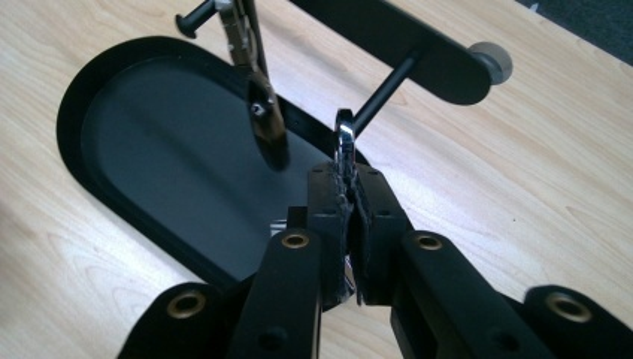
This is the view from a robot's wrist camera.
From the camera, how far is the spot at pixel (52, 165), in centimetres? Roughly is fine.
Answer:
29 centimetres
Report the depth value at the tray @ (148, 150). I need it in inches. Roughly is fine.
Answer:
11 inches
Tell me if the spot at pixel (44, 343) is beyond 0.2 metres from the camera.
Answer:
Yes
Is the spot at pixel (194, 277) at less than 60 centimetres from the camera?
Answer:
Yes
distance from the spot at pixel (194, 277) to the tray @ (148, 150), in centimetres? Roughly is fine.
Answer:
12 centimetres
